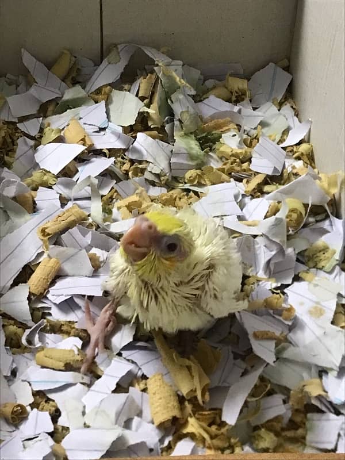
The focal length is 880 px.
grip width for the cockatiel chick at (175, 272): 65 millimetres
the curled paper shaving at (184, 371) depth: 440 millimetres
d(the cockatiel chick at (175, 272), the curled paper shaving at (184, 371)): 54 millimetres
